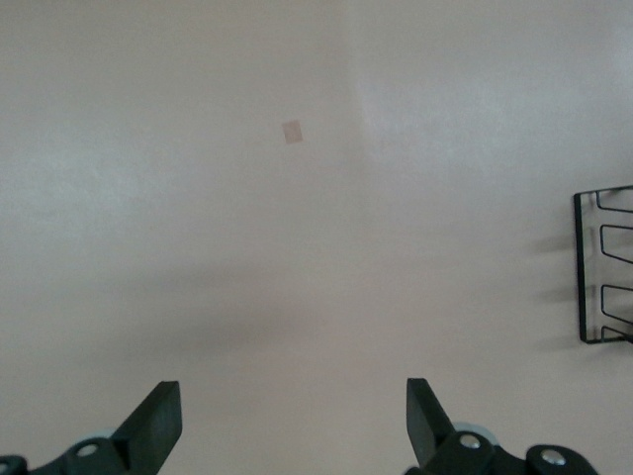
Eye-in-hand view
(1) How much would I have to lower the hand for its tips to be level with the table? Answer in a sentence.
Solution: The drop is 40.6 cm.
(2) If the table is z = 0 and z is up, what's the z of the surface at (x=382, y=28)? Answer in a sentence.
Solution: It's 0.0 cm up.
